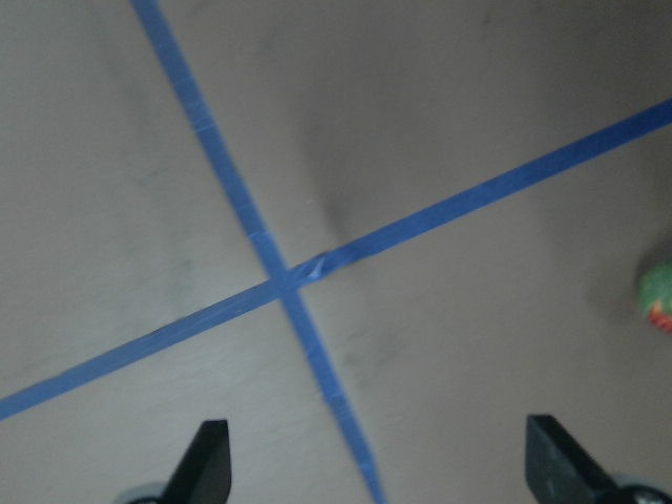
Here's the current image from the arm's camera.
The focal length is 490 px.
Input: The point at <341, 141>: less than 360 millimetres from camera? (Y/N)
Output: Y
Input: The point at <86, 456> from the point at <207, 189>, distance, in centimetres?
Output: ~15.2 centimetres
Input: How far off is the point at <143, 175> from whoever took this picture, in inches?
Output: ~8.5 inches
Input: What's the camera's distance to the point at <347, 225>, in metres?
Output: ~0.220 metres
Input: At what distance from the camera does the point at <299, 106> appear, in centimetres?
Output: ~20.9 centimetres
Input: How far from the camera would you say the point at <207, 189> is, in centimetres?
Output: ~21.7 centimetres
